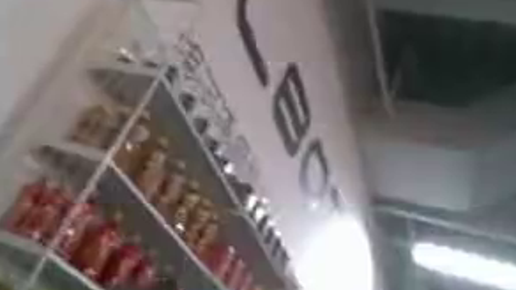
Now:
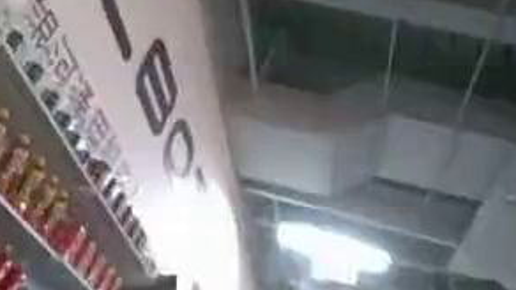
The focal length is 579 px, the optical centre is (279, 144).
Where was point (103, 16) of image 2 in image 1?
[242, 46]
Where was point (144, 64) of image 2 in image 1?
[279, 89]
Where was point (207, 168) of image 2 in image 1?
[342, 189]
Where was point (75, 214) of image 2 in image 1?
[224, 235]
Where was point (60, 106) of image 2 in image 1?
[209, 133]
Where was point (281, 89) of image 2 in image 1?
[414, 106]
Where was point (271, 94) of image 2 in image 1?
[404, 112]
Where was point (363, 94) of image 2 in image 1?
[501, 106]
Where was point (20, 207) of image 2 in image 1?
[178, 229]
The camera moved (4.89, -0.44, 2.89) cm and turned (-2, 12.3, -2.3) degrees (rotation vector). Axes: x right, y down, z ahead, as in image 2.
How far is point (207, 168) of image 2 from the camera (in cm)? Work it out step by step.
In image 1: (342, 189)
Lens distortion: small
With the camera's turn undone = (342, 189) rotated by (2, -12.3, 2.3) degrees = (216, 169)
Shift in x = 216 - 207 = 9 px, too small to triangulate
Estimated depth ~ 333.6 cm
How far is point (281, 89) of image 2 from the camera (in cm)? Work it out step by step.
In image 1: (414, 106)
Lens distortion: small
With the camera's turn undone = (414, 106) rotated by (2, -12.3, 2.3) degrees = (289, 90)
Shift in x = 289 - 281 = 8 px, too small to triangulate
Estimated depth ~ 318.9 cm
